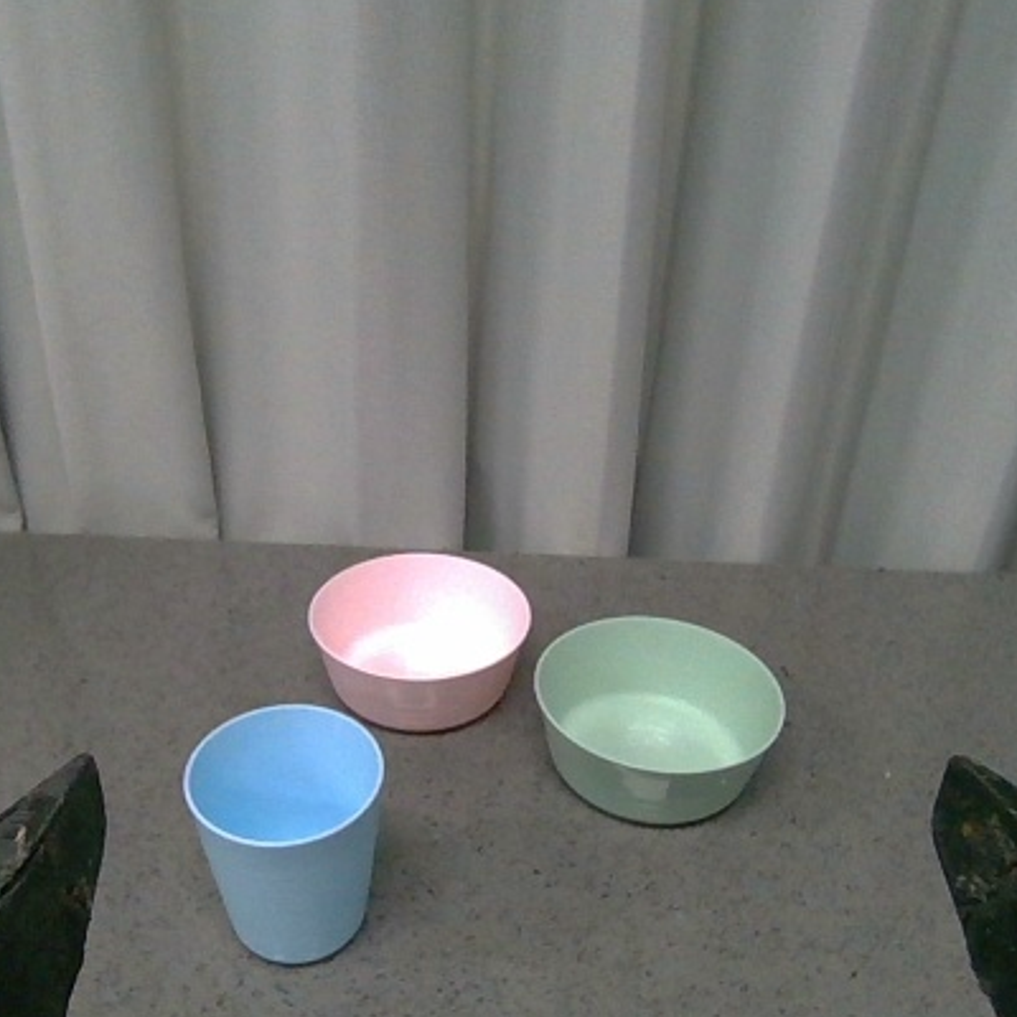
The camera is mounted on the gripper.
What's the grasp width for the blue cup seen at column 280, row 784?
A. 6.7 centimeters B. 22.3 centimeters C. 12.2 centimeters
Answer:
A
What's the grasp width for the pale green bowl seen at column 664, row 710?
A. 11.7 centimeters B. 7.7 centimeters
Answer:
A
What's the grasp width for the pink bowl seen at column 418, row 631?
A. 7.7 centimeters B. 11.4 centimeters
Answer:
B
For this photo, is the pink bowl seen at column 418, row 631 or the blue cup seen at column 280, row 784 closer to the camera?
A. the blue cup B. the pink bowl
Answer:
A
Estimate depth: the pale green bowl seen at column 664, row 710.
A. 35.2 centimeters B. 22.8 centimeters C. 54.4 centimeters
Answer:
C
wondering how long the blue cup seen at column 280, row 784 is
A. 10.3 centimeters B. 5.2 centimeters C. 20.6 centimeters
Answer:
A
